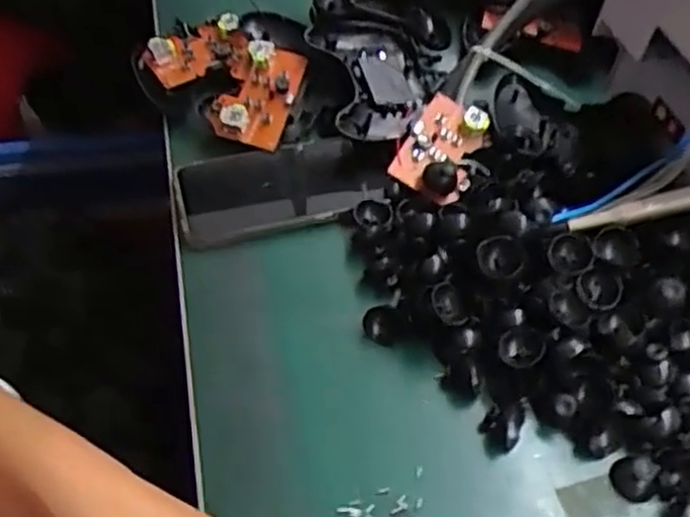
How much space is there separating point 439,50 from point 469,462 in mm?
370

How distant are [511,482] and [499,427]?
3.5cm

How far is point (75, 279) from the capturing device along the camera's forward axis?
1.08 metres

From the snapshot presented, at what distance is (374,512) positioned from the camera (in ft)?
1.35

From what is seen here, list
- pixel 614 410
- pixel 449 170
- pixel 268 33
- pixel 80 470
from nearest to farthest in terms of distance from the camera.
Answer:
pixel 80 470 < pixel 614 410 < pixel 449 170 < pixel 268 33

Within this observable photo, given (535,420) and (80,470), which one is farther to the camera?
(535,420)

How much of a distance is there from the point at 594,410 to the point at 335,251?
0.673 feet

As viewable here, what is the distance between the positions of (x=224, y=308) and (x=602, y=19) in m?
0.38

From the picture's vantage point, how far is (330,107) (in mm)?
592

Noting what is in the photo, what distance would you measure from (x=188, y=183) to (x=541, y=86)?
12.09 inches

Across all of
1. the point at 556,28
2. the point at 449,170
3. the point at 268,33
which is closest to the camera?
the point at 449,170

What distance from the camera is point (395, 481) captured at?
1.387ft

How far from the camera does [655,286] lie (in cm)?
45.3

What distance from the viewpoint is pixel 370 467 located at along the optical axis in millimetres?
428

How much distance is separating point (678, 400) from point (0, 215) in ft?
3.24

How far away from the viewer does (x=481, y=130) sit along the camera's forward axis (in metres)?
0.58

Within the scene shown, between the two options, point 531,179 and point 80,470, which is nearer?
point 80,470

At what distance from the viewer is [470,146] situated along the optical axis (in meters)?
0.57

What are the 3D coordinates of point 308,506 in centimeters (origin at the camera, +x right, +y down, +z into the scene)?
(-2.1, 14.1, 40.9)

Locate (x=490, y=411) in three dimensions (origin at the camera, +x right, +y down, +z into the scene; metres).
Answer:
(0.092, 0.097, 0.456)

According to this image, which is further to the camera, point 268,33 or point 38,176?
point 38,176

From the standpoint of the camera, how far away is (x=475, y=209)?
511mm

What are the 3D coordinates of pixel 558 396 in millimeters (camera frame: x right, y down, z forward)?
(131, 85, 442)
